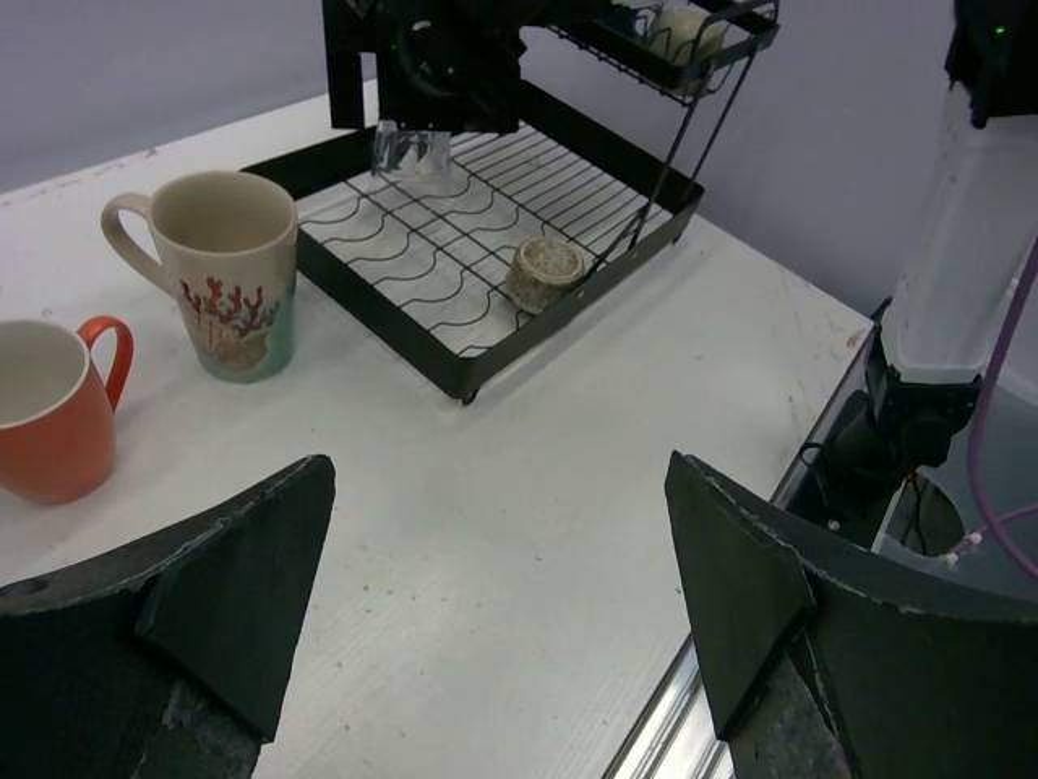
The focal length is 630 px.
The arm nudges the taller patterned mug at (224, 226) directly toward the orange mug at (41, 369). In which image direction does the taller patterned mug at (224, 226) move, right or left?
left
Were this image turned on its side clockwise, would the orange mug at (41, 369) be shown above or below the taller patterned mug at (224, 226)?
above
